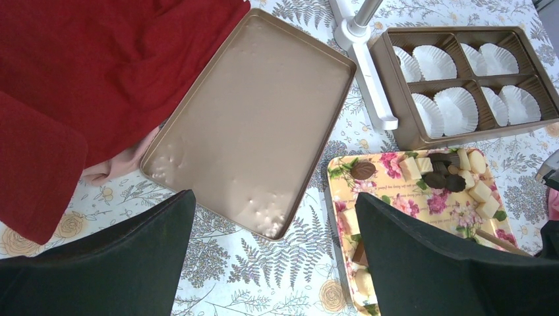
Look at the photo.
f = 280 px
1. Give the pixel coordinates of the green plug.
I can't spot any green plug.
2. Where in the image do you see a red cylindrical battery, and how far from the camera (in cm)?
The camera can't see the red cylindrical battery from here.
3. Point to the table, then give the depth in cm.
(224, 257), 35 cm
